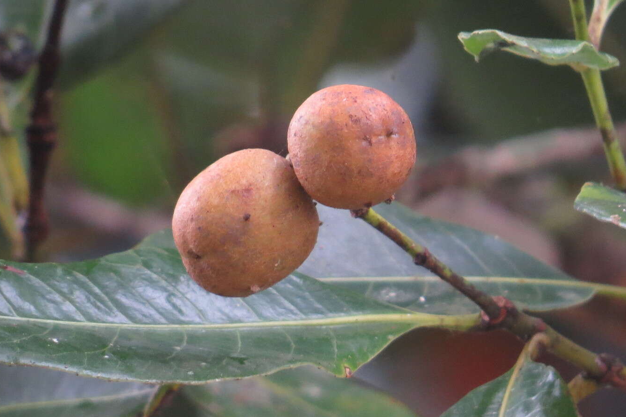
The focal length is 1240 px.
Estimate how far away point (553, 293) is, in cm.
21.9
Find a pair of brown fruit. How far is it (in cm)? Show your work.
Location: (279, 193)
Edges: (186, 266), (402, 109)
Span in the image = √((402 - 186)² + (266 - 109)²) = 267 px
True span ≈ 3.8 cm
Distance from the camera = focal length · true span / span in the image = 1240 · 3.8 / 267 = 17.6 cm
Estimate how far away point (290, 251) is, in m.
0.177
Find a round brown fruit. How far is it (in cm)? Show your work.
Location: (243, 224)
Edges: (195, 281), (291, 166)
Span in the image = √((291 - 195)² + (281 - 166)²) = 150 px
True span ≈ 2.1 cm
Distance from the camera = focal length · true span / span in the image = 1240 · 2.1 / 150 = 17.4 cm
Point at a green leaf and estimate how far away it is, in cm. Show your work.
Location: (419, 284)
Edges: (316, 246), (591, 289)
Span in the image = √((591 - 316)² + (289 - 246)²) = 278 px
True span ≈ 5.0 cm
Distance from the camera = focal length · true span / span in the image = 1240 · 5.0 / 278 = 22.3 cm
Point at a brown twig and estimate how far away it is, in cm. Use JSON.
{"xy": [52, 65], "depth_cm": 23.9}
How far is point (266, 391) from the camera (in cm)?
24.5
